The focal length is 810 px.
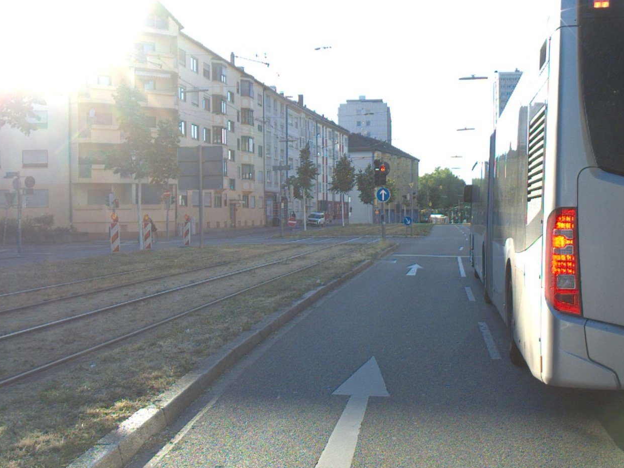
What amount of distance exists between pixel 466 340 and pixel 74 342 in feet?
15.6

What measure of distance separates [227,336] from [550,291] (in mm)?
4901

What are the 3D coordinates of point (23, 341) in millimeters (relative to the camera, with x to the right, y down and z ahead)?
(-3476, 1235, 9940)

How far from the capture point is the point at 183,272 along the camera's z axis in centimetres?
2250

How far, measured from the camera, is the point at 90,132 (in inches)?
2328

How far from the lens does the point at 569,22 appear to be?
515cm

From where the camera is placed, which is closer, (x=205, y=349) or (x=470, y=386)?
(x=470, y=386)

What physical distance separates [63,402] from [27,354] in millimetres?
3048

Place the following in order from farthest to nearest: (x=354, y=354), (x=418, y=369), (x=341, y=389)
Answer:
(x=354, y=354)
(x=418, y=369)
(x=341, y=389)

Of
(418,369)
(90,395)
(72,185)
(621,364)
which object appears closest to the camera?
(621,364)

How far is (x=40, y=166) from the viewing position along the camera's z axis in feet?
200

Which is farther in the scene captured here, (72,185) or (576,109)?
(72,185)

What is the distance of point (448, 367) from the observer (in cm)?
831

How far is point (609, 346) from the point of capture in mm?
5141

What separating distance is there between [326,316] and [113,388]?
5600 millimetres

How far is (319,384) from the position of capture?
24.3 feet

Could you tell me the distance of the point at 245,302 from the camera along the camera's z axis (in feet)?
44.4

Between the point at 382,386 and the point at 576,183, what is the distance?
2850mm

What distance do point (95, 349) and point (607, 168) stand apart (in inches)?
237

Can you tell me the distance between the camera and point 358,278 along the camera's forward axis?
19763mm

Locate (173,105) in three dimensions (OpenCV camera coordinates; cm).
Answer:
(-1067, -944, 6284)

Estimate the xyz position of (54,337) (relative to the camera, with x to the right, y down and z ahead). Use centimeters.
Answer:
(-324, 124, 1037)

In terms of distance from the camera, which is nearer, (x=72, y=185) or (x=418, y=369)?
(x=418, y=369)
